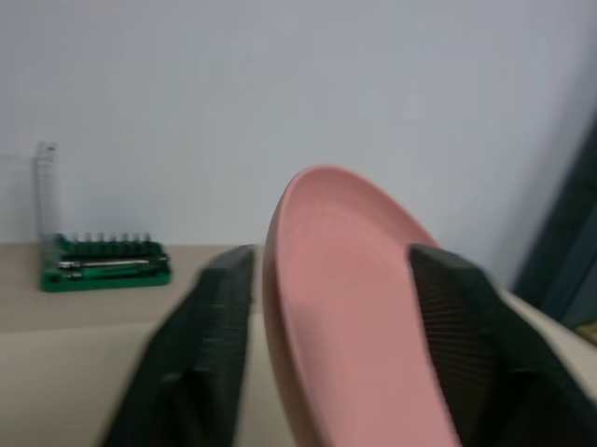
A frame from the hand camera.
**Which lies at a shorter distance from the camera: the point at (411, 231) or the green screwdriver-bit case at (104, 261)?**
the point at (411, 231)

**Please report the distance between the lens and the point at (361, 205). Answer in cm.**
23.8 centimetres

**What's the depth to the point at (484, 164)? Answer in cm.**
86.9 centimetres

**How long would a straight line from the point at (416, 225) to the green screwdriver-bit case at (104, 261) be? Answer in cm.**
41.5 centimetres

